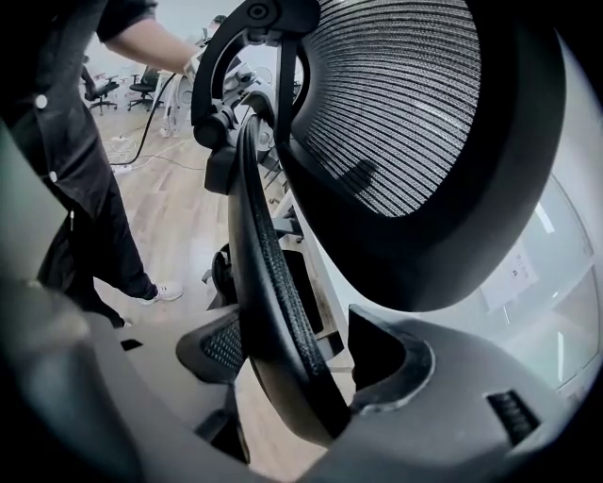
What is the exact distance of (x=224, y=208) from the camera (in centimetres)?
123.1

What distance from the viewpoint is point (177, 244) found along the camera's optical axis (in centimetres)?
81.3

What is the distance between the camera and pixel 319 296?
1389 mm

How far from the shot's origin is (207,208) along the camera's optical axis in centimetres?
111.4

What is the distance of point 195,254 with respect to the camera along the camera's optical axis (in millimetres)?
870

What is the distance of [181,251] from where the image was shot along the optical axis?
0.810 metres

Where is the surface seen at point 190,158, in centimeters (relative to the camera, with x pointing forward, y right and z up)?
(124.0, -127.1, 91.4)

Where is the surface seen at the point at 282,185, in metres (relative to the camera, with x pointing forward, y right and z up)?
(2.195, -0.333, 0.872)

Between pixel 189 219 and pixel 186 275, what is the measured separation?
46.7 centimetres

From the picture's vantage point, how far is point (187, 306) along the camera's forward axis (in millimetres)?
682

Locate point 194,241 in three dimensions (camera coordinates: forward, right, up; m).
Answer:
(0.906, -0.801, -0.018)

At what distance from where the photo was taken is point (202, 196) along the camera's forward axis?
1129 mm

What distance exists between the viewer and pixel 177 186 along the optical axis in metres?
1.005
